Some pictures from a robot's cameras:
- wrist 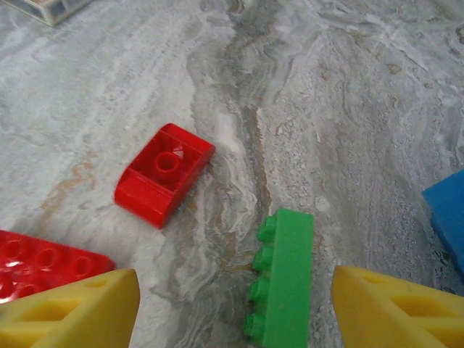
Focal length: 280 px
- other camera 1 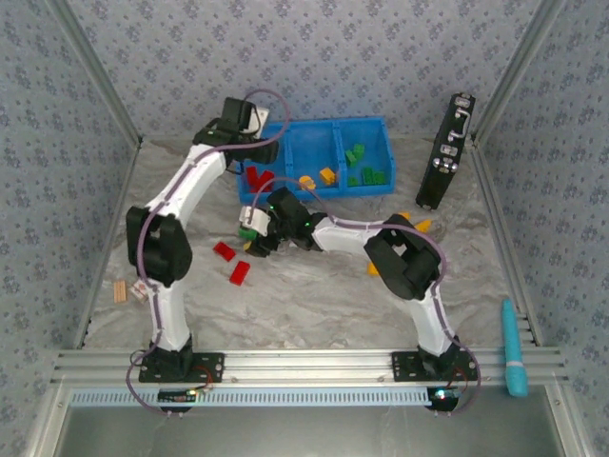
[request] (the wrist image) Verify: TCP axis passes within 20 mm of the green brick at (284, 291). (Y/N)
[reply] N
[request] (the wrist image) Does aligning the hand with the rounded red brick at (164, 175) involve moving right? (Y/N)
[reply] N
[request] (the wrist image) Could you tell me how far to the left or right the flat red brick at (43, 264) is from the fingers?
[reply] The lateral offset of the flat red brick at (43, 264) from the gripper fingertips is 89 mm to the left.
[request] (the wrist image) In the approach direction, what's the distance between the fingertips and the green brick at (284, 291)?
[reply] Moving straight along its axis, the tool tip reaches the level of the green brick at (284, 291) after 23 mm.
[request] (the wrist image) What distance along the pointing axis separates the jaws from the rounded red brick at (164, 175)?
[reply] Depth-wise, along the approach, the rounded red brick at (164, 175) lies in front of the fingers by 74 mm.
